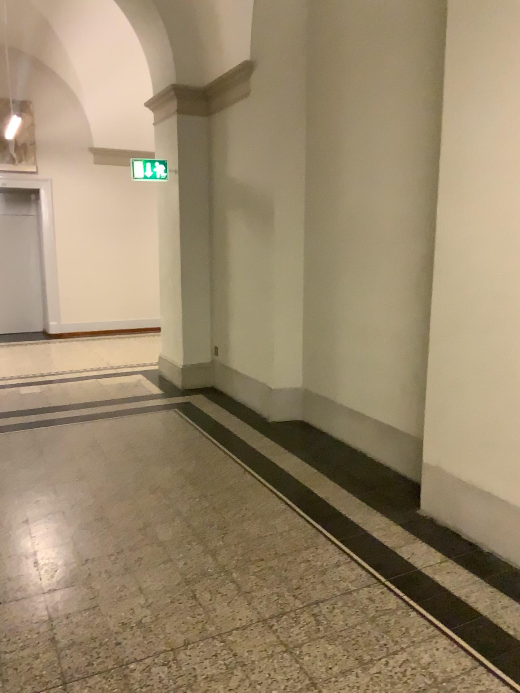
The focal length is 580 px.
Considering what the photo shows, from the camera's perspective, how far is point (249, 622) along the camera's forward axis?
2389mm

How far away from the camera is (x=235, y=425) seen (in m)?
4.90

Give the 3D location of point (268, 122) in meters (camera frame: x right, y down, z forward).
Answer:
(0.07, -1.75, 4.63)

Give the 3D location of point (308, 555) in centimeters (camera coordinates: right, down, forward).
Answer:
(25, 109, 289)

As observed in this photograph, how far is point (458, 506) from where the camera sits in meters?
3.11

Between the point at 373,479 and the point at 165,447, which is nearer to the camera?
the point at 373,479

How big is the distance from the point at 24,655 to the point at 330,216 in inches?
135

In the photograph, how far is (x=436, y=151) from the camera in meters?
3.23

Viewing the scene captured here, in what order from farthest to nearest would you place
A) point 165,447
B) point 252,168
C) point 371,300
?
1. point 252,168
2. point 165,447
3. point 371,300

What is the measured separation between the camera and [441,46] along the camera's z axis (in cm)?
329

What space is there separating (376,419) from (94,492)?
1973 mm

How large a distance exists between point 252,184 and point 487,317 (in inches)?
102

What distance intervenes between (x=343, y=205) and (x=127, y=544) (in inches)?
109

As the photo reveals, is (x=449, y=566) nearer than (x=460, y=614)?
No

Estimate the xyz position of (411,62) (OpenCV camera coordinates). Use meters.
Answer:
(0.94, -1.71, 3.55)

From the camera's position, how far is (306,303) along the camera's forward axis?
4.86 meters

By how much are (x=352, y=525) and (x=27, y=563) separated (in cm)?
169

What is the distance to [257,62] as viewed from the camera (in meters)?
4.58

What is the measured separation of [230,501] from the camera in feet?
11.5

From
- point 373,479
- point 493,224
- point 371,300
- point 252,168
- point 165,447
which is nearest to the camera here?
point 493,224

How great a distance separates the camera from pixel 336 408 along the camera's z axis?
4598mm

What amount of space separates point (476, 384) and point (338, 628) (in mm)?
1365

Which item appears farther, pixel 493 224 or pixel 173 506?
pixel 173 506
